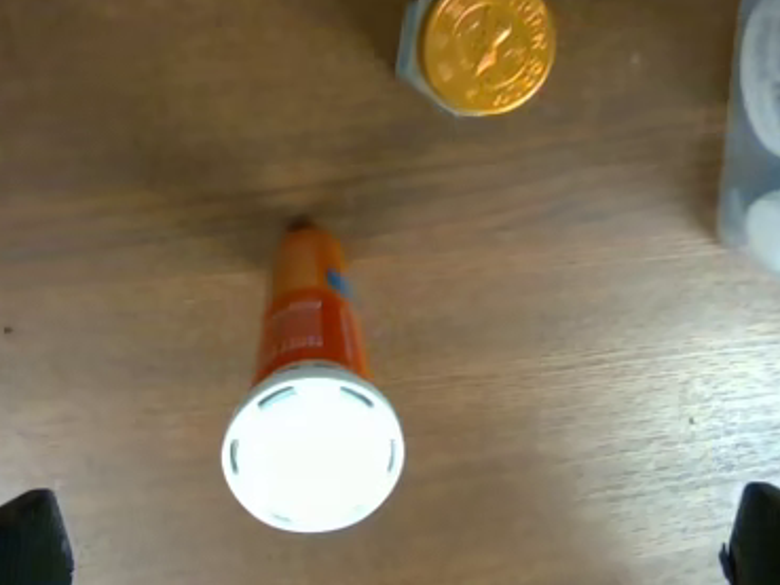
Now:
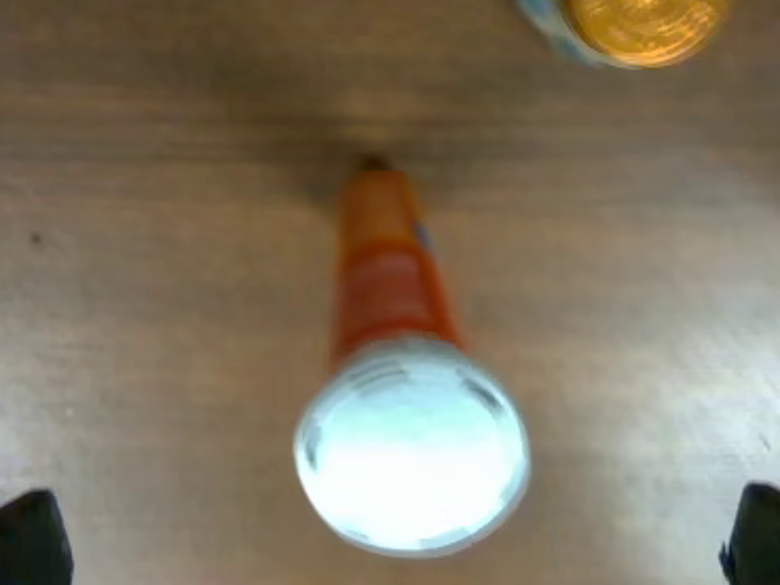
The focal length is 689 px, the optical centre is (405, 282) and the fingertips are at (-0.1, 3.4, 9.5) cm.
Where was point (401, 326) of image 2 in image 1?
[302, 357]
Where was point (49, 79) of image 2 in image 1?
[5, 191]
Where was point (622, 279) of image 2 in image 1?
[532, 293]
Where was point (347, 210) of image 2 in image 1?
[276, 267]
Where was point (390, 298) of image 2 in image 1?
[293, 336]
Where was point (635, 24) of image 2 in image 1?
[482, 82]
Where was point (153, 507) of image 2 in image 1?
[145, 561]
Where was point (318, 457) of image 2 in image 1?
[239, 464]
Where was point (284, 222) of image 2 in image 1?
[226, 286]
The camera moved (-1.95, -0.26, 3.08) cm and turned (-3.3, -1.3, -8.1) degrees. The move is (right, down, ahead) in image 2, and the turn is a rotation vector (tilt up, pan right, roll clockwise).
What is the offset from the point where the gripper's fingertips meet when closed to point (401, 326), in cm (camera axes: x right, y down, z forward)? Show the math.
Same point in image 1: (302, 357)
Lens distortion: small
Corrected for the turn = (302, 357) rotated by (3.3, 1.3, 8.1) degrees = (312, 303)
Shift in x = 312 − 401 = -89 px
Pixels from centre = 312 − 405 = -93 px
Depth = (focal length × move right − pixels from centre × move ahead) / shift = (689 × (-1.95) − (-93) × 3.08) / (-89) = (-1343.55 − (-286.44)) / (-89) = -1057.11 / (-89) = 11.9 cm
Right of the camera = (x − centre x) × depth / focal length = (401 − 405) × 11.9 / 689 = -0.1 cm
Down from the camera = (y − centre y) × depth / focal length = (326 − 282) × 11.9 / 689 = 0.8 cm
From the fingertips = (right, down, depth) − fingertips = (-0.1, 0.8, 11.9) − (-0.1, 3.4, 9.5) = (0.0, -2.6, 2.4) cm
If I closed now, would that point be between the fingertips? no
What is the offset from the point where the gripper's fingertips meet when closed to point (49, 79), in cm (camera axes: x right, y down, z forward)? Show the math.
Same point in image 1: (5, 191)
Lens distortion: small
Corrected for the turn = (5, 191) rotated by (3.3, 1.3, 8.1) degrees = (41, 97)
Shift in y = 97 − 79 = 18 px
Pixels from centre = 97 − 282 = -185 px
Depth = (focal length × move down − pixels from centre × move ahead) / shift = (689 × (-0.26) − (-185) × 3.08) / 18 = (-179.14 − (-569.8)) / 18 = 390.66 / 18 = 21.7 cm
Right of the camera = (x − centre x) × depth / focal length = (49 − 405) × 21.7 / 689 = -11.2 cm
Down from the camera = (y − centre y) × depth / focal length = (79 − 282) × 21.7 / 689 = -6.4 cm
From the fingertips = (right, down, depth) − fingertips = (-11.2, -6.4, 21.7) − (-0.1, 3.4, 9.5) = (-11.1, -9.8, 12.2) cm
If I closed now, would that point be between the fingertips? no
